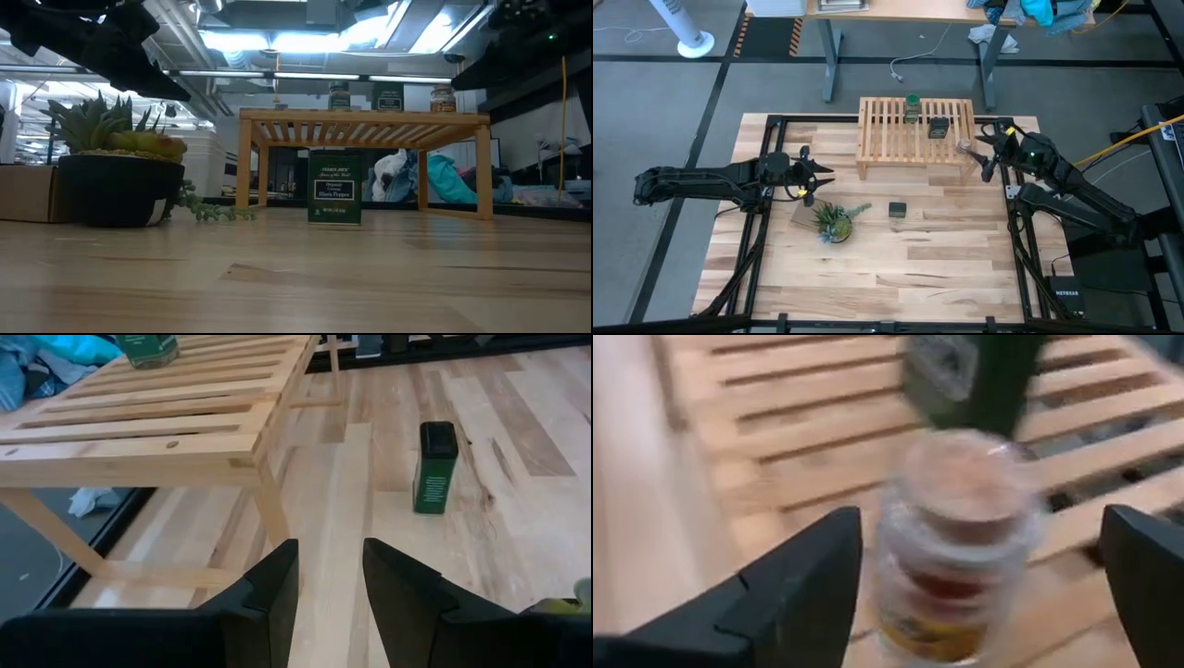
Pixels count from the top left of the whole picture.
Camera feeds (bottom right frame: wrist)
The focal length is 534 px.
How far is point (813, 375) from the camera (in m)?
0.25
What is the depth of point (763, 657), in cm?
6.2
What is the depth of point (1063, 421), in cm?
24.6
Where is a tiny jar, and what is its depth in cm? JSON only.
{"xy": [952, 565], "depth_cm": 11.6}
